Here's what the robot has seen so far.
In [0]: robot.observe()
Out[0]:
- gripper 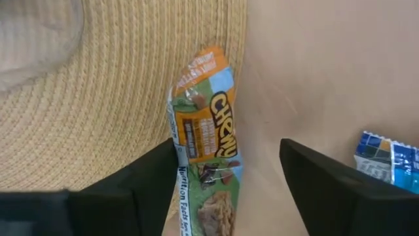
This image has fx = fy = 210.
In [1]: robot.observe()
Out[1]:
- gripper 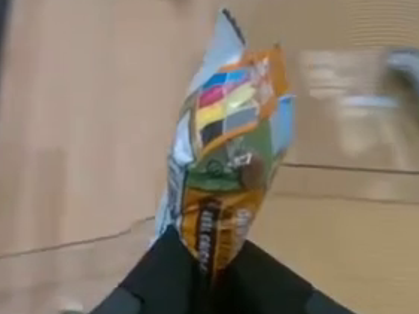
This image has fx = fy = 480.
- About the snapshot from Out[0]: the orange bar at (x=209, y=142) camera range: 0.09 meters
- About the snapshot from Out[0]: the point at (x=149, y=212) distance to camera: 0.07 meters
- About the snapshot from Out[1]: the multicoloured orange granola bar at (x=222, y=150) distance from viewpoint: 0.08 meters
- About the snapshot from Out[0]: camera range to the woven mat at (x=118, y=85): 0.11 meters
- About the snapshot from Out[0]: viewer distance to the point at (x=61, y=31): 0.10 meters
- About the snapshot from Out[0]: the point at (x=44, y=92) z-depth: 0.11 meters
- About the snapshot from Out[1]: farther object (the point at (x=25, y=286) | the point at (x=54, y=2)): the point at (x=54, y=2)
